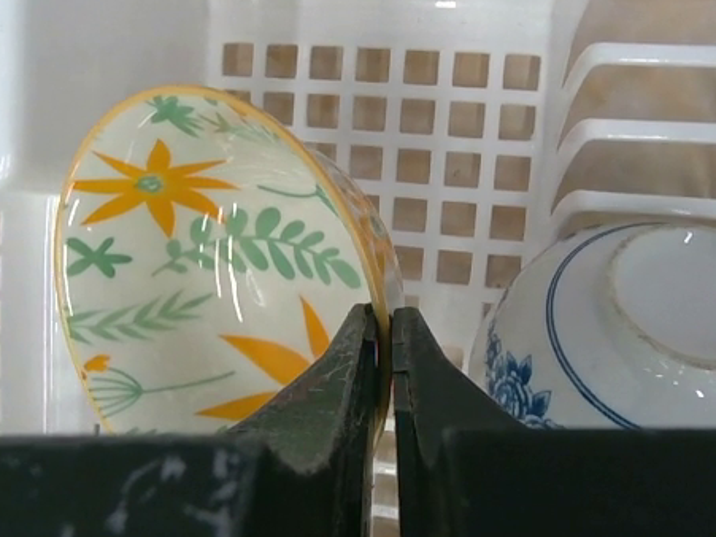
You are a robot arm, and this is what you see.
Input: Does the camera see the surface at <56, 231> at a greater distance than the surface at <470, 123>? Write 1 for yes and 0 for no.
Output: 0
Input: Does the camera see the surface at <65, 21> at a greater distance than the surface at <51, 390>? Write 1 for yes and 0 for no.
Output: 0
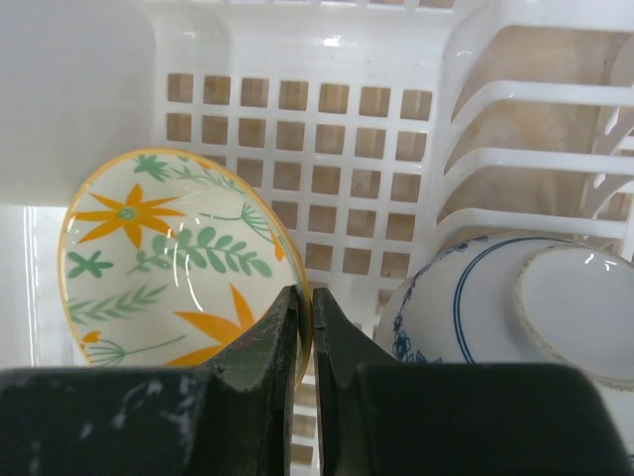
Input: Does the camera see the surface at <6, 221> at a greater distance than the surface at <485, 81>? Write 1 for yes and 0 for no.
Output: 1
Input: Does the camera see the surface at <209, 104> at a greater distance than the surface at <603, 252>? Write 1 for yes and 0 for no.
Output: 1
